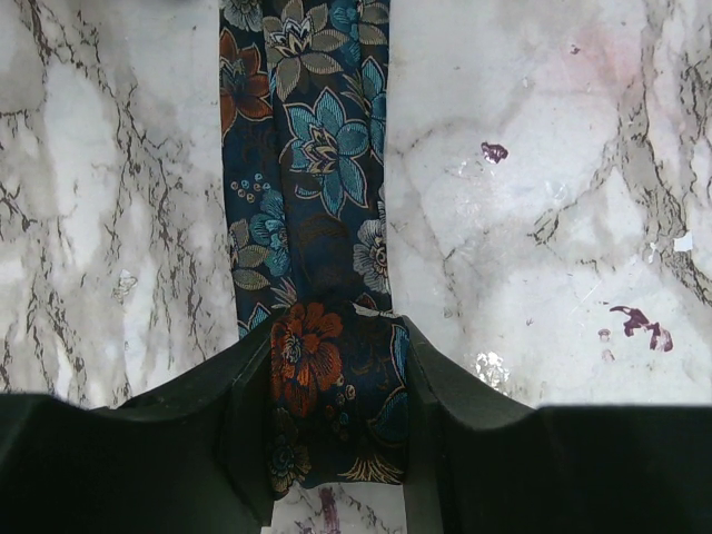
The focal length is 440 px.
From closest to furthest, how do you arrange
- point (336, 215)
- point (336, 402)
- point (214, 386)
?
point (214, 386) → point (336, 402) → point (336, 215)

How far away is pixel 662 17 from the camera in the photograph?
0.161m

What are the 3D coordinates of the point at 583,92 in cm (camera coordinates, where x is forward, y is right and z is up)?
(15.9, 8.3, 6.6)

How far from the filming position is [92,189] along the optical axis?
15.7 centimetres

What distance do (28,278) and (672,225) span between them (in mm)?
234

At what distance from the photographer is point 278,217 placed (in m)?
0.150

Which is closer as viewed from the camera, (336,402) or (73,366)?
(336,402)

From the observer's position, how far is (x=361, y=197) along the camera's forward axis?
14.2 centimetres

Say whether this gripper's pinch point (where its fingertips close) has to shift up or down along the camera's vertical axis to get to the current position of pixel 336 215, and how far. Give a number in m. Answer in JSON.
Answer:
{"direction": "up", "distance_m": 0.037}

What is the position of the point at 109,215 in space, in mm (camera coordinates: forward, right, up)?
(156, -90, 21)

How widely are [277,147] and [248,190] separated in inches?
0.71

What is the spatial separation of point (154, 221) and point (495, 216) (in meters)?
0.123

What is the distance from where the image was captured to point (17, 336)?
0.504 ft

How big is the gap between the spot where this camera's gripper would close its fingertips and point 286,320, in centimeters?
3.1

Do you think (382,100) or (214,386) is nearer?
(214,386)

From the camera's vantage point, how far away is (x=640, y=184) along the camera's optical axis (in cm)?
15.8

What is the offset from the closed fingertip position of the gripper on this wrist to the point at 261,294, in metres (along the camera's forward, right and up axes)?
(0.001, -0.027, 0.011)

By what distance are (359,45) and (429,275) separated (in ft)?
0.271

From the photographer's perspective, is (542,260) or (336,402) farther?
(542,260)

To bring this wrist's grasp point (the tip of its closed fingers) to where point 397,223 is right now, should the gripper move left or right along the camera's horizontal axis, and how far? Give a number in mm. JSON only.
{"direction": "right", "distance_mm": 20}

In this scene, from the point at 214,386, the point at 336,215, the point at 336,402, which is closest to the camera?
the point at 214,386

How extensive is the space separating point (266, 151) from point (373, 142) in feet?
0.122

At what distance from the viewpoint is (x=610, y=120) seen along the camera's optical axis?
0.521 feet

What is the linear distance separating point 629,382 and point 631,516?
14.9 centimetres

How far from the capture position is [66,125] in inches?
6.21

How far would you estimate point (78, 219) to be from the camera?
156 millimetres

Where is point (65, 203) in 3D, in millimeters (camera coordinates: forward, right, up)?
(156, -107, 25)
